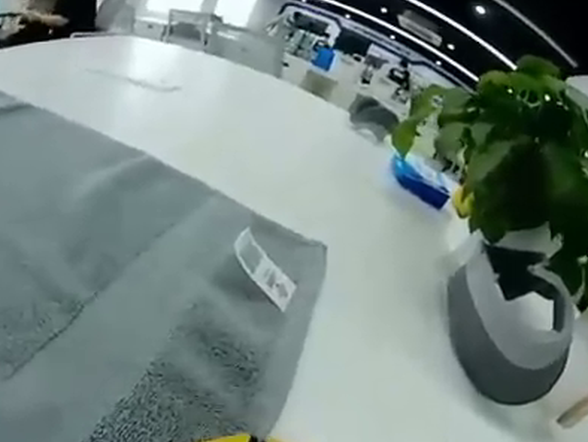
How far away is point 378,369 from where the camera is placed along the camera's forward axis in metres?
0.165

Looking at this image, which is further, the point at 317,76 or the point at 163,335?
the point at 317,76

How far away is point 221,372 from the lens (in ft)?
0.402

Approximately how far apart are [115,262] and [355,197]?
0.901ft

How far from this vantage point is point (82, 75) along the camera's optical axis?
39.9 centimetres

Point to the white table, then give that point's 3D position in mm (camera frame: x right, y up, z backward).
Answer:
[390, 402], at (57, -97, -149)

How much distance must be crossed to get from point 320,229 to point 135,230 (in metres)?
0.148

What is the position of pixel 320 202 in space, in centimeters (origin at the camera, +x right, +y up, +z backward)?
(2.5, 1.8, -30.6)

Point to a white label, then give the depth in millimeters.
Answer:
[263, 269], 186 millimeters

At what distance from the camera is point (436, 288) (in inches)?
11.00

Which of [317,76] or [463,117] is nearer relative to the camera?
[463,117]

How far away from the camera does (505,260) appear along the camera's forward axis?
24.0cm

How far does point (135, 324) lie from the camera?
0.121 m

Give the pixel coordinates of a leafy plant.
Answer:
(540, 163)

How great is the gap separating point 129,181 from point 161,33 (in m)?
3.129

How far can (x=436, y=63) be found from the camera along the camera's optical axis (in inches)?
190.67

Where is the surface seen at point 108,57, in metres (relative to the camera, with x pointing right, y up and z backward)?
(-0.391, 0.400, -0.560)

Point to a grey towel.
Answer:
(17, 282)

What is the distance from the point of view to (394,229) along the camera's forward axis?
0.341m

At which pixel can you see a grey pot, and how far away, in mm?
[509, 336], 184 mm

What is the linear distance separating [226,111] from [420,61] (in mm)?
5752

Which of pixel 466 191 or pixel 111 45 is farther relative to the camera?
pixel 111 45
